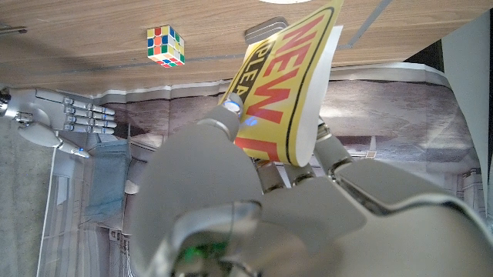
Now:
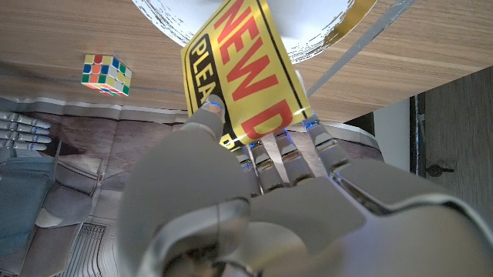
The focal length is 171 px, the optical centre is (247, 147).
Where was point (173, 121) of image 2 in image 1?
[217, 91]
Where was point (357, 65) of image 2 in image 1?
out of view
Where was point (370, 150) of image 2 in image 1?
[438, 89]
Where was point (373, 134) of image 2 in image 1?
[441, 69]
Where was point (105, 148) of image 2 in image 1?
[164, 125]
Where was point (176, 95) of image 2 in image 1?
[220, 61]
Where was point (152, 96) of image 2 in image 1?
[198, 68]
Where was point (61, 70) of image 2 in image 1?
[125, 54]
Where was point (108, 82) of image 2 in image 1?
[169, 51]
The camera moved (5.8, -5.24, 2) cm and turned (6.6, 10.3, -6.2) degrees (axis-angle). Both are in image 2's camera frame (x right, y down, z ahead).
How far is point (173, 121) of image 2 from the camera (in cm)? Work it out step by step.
Same point in image 1: (217, 91)
Lens distortion: small, but non-square pixels can throw off triangulation
Estimated depth ≈ 63.8 cm
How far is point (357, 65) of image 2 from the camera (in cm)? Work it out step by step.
Same point in image 1: out of view, so can't triangulate
Estimated depth ≈ 29.3 cm
